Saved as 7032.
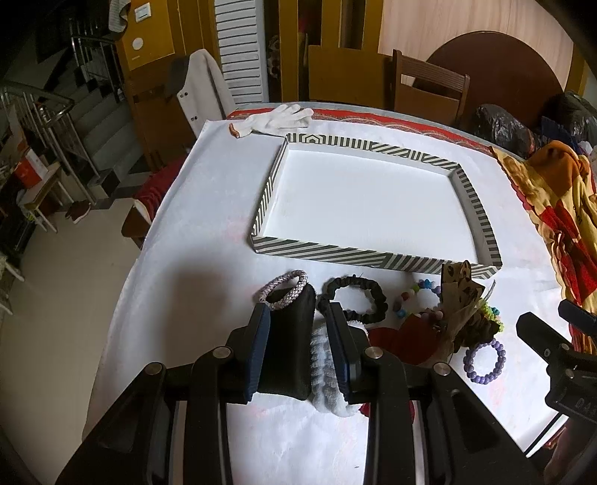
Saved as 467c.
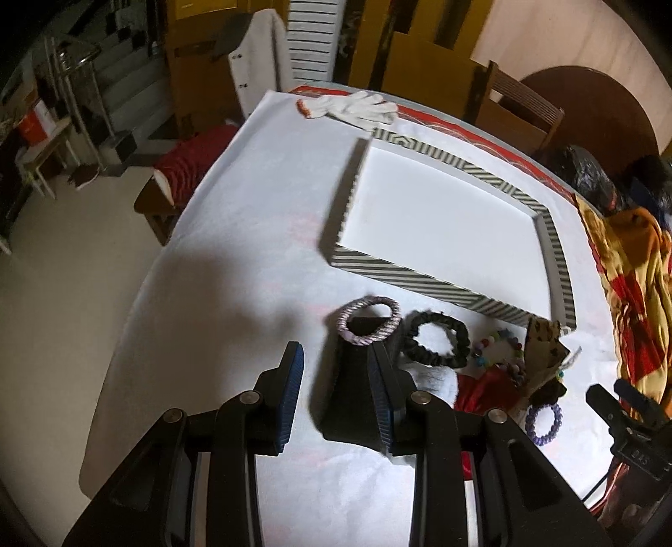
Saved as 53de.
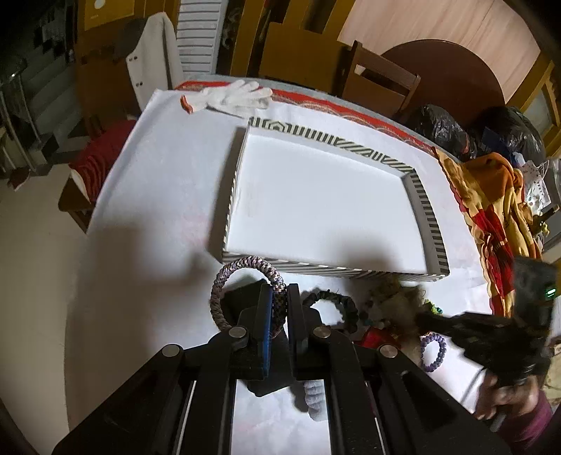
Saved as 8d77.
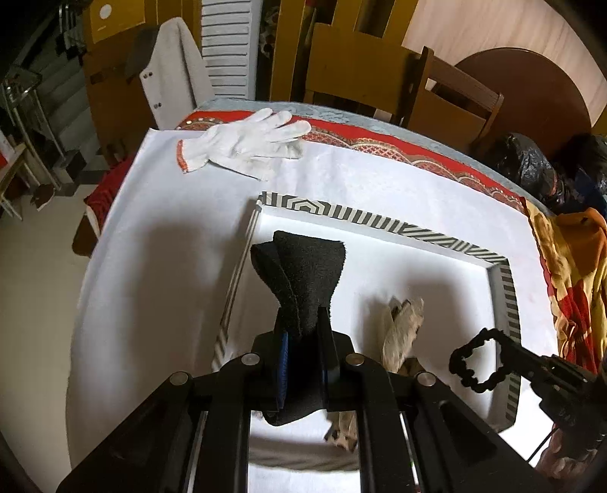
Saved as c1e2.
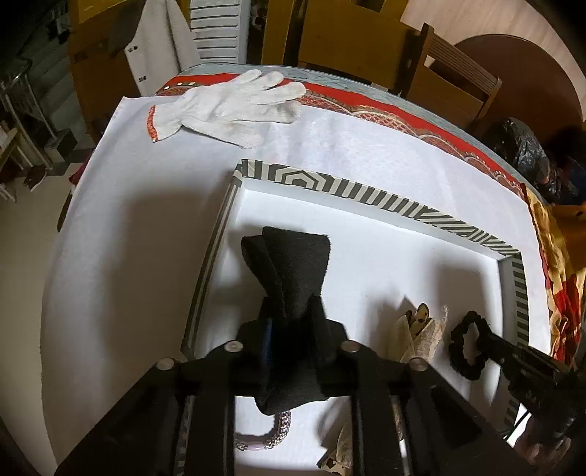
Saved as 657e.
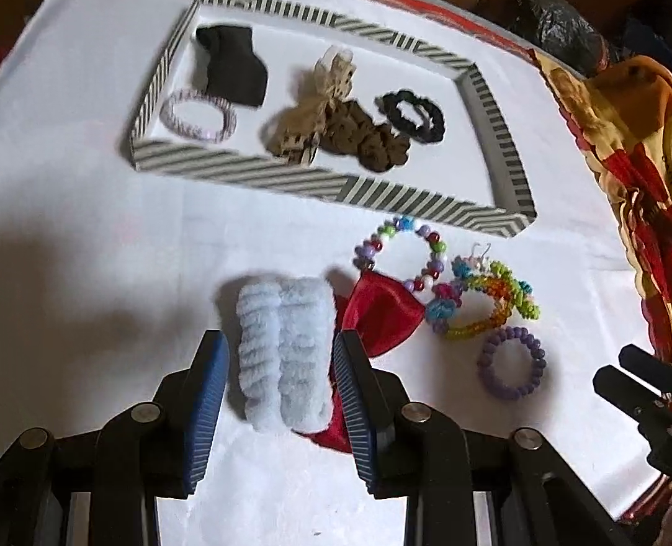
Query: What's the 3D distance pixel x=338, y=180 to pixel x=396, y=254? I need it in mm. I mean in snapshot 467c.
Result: Approximately 122 mm
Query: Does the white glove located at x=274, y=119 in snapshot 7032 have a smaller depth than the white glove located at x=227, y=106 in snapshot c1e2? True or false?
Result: False
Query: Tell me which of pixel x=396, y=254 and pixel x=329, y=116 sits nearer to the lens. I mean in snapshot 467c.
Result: Pixel x=396, y=254
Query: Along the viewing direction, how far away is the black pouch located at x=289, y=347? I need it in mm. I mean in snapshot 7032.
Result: Approximately 180 mm
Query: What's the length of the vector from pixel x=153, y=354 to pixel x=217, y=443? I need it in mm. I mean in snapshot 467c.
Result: Approximately 192 mm
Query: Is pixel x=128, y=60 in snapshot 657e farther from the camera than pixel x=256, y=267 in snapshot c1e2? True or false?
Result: True
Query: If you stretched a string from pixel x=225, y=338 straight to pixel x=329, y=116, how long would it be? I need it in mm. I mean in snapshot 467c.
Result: Approximately 387 mm
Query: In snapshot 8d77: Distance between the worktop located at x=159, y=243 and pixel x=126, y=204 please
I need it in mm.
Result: Approximately 90 mm
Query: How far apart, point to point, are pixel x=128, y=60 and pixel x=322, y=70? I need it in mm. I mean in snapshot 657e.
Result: Approximately 180 mm
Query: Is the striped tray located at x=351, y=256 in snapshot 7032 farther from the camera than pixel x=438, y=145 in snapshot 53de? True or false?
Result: False
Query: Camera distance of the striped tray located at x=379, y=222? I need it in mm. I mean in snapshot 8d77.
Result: Approximately 225 mm
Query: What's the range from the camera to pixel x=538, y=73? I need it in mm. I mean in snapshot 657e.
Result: Approximately 567 mm
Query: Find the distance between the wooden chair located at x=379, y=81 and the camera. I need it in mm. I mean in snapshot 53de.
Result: Approximately 819 mm
